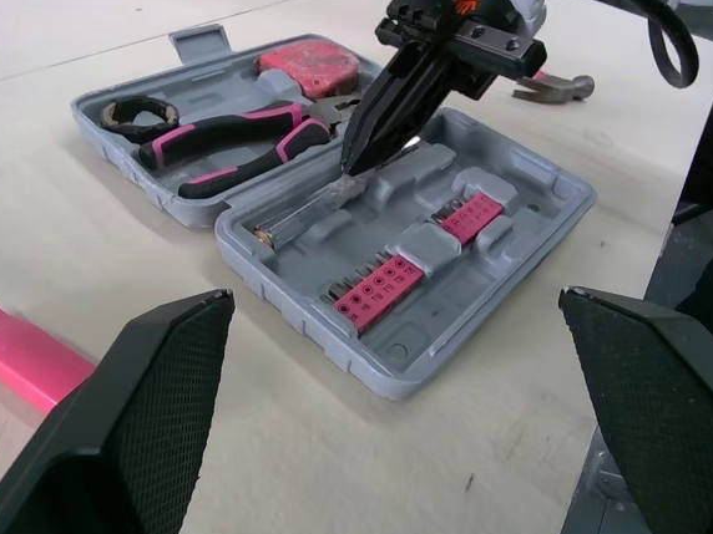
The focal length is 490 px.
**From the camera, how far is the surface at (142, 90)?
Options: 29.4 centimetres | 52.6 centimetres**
29.4 centimetres

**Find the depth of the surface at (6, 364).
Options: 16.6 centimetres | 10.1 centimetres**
16.6 centimetres

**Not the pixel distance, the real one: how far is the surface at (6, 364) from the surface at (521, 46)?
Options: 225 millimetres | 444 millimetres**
225 millimetres

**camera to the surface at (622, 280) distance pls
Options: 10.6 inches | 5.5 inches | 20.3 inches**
10.6 inches

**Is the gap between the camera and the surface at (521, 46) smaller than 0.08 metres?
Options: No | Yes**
No

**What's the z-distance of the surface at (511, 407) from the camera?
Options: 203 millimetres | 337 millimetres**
203 millimetres

